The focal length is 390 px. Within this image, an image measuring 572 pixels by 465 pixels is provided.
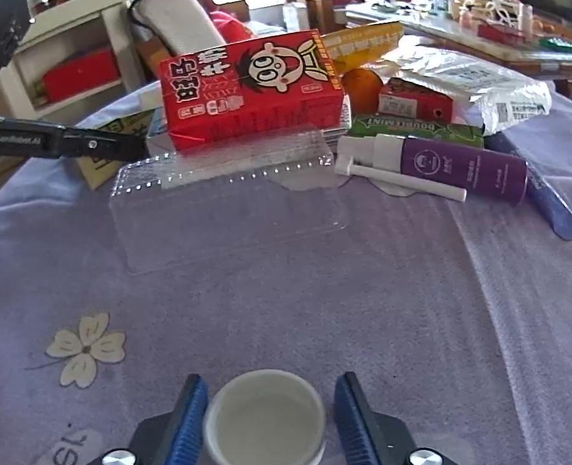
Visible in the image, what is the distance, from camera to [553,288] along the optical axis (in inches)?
6.12

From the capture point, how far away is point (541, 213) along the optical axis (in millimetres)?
195

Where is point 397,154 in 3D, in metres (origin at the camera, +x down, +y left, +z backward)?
(-0.045, -0.063, -0.212)

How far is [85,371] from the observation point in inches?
5.58

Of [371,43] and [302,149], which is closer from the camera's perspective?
[302,149]

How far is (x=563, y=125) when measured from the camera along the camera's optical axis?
28.1 cm

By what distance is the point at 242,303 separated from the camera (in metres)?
0.167

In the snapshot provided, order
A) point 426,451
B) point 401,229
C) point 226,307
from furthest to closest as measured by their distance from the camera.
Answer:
point 401,229
point 226,307
point 426,451

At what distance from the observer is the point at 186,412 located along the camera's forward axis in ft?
0.310

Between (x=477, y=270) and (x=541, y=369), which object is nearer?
(x=541, y=369)

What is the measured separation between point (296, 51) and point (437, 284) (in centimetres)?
13.5

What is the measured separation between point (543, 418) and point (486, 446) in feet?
0.092

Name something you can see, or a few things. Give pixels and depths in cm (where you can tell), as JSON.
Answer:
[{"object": "green gum pack", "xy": [416, 127], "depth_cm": 22.5}, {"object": "silver foil bag", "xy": [473, 80], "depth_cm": 24.2}, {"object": "small white cup", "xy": [265, 430], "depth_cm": 10.1}, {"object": "clear plastic tray", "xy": [234, 206]}, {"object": "purple bottle", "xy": [460, 168], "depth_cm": 19.7}]

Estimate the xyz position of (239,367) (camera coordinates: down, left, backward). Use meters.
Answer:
(0.051, 0.017, -0.141)

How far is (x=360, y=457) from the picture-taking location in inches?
3.19

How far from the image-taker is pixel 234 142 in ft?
0.638

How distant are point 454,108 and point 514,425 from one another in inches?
7.13

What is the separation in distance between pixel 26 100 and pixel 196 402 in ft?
4.199
